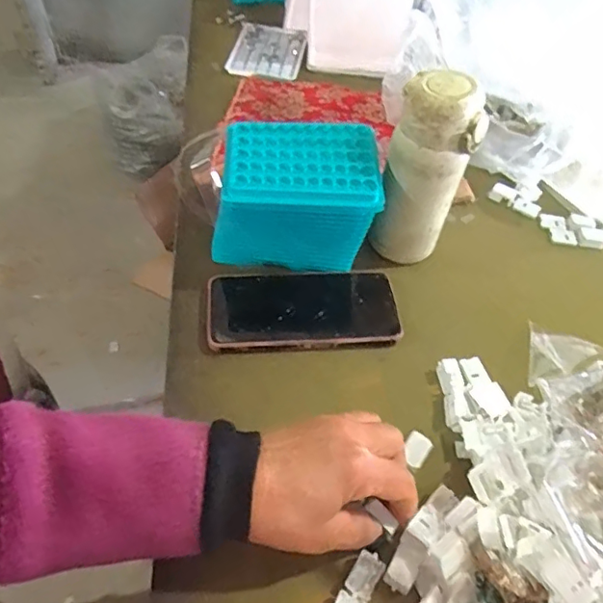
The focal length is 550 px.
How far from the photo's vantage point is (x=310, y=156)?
17.94 inches

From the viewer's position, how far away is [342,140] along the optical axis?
46.9 centimetres

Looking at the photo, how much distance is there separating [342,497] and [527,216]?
414mm

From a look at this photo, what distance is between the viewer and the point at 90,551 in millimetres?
312

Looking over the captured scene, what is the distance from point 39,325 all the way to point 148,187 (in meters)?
0.41

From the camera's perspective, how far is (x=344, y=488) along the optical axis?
0.32 metres

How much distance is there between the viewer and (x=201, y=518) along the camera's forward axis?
30.6cm

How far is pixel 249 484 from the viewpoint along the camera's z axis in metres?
0.31

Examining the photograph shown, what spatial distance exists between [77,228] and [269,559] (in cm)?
139.6

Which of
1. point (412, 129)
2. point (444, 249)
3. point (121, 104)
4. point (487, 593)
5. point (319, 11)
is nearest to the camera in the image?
point (487, 593)

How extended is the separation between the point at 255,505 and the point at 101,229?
140.1 centimetres

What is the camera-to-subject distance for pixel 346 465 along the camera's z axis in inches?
12.49

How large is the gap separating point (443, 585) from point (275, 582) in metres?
0.11

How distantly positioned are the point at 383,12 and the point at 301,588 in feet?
2.10

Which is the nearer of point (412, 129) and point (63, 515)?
point (63, 515)

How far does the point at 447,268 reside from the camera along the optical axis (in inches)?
21.75

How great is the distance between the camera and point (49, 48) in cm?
174.6

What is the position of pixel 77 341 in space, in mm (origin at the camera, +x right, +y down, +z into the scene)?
(-513, 92, 1262)

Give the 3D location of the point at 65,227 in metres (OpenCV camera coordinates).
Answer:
(-0.665, -0.208, 1.554)

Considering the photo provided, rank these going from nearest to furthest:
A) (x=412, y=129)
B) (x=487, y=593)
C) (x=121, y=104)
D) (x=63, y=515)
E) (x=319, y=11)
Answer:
(x=63, y=515) → (x=487, y=593) → (x=412, y=129) → (x=319, y=11) → (x=121, y=104)

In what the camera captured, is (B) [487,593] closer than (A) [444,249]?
Yes

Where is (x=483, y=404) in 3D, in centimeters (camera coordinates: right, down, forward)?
(14.5, 8.2, 44.0)

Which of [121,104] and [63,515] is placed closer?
[63,515]
